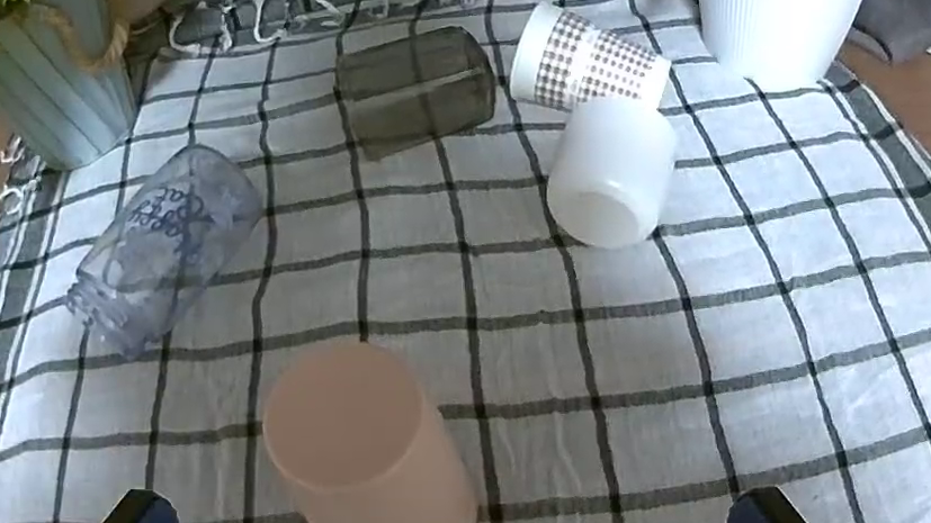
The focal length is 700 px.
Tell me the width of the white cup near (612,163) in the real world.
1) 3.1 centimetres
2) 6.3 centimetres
2
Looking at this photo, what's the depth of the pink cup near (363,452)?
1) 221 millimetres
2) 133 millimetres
1
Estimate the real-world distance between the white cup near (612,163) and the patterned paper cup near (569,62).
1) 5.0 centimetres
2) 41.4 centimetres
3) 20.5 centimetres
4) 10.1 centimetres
4
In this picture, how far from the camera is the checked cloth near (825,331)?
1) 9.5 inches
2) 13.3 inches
2
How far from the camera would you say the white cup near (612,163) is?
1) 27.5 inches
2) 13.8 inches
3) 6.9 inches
2
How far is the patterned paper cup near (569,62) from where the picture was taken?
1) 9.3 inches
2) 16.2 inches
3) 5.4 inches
2
